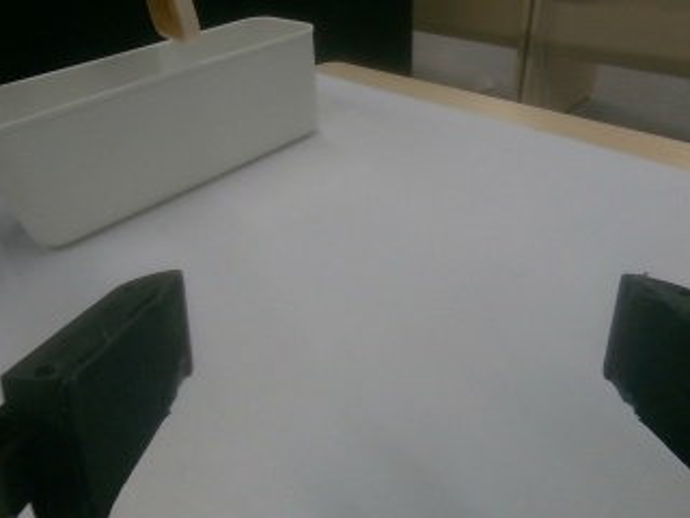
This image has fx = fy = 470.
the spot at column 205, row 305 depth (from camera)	28.3 cm
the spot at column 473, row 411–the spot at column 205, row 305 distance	16.4 cm
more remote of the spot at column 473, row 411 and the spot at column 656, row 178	the spot at column 656, row 178
